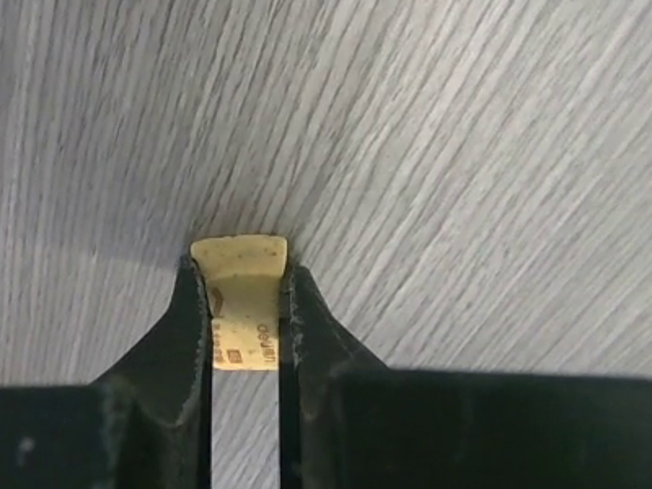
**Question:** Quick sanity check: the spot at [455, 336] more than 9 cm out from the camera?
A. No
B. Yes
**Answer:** B

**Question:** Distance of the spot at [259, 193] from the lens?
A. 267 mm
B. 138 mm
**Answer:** B

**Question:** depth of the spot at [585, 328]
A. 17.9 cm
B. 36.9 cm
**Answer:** A

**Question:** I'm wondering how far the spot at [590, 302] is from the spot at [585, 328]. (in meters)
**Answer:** 0.011 m

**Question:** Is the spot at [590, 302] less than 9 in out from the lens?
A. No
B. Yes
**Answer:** B

